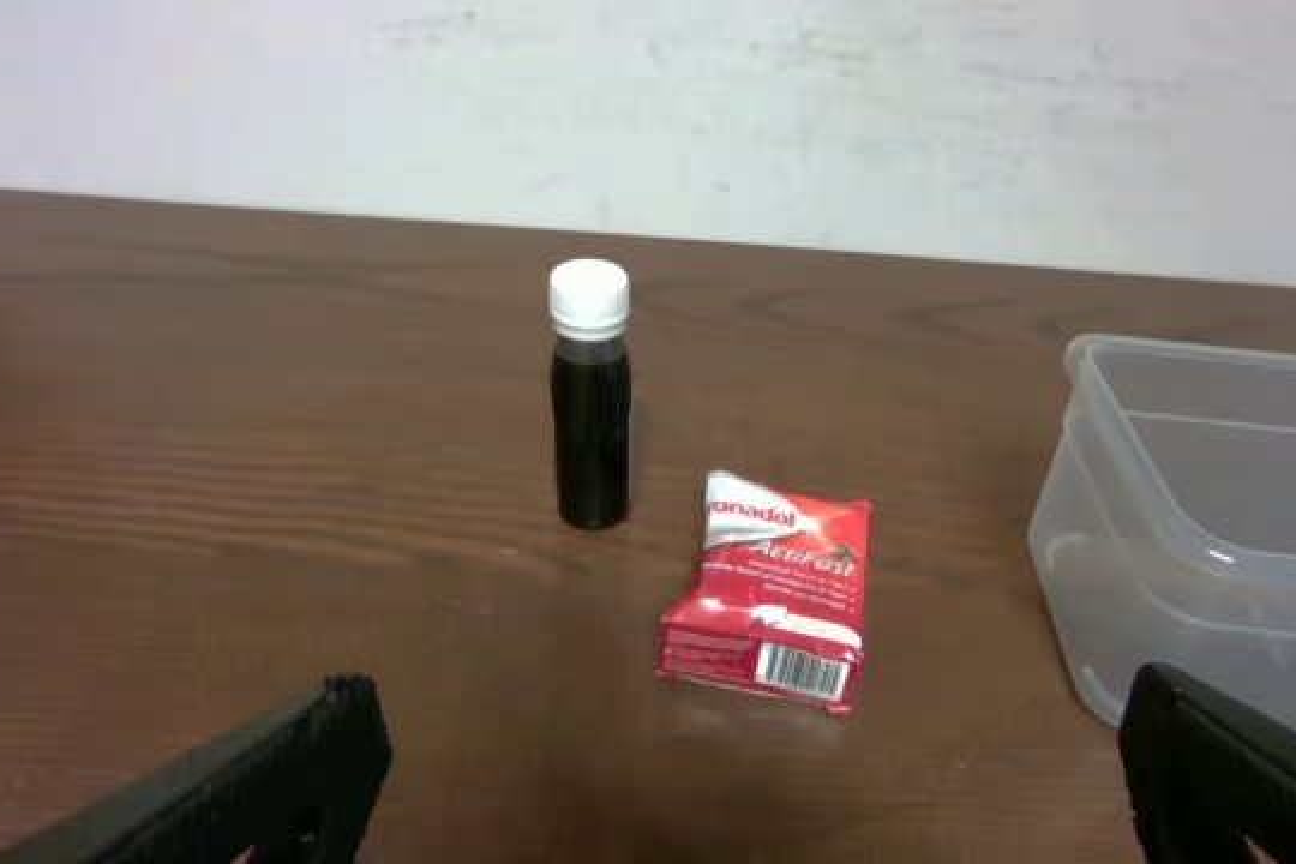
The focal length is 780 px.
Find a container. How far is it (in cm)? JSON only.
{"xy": [1266, 529], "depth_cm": 37.2}
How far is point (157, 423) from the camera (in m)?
0.36
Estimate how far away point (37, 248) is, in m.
0.47
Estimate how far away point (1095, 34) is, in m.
0.50
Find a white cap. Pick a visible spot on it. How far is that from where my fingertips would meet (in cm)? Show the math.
Where the fingertips would meet: at (725, 709), depth: about 9.5 cm
White cap: at (589, 279), depth: about 29.1 cm
Forward = object depth - fingertip depth = 29.1 - 9.5 = 19.6 cm
Right of the fingertips: about -5.3 cm
Down from the fingertips: about -9.1 cm
Straight-line distance = sqrt(forward^2 + right^2 + down^2) = sqrt(19.6^2 + (-5.3)^2 + (-9.1)^2) = 22.2 cm
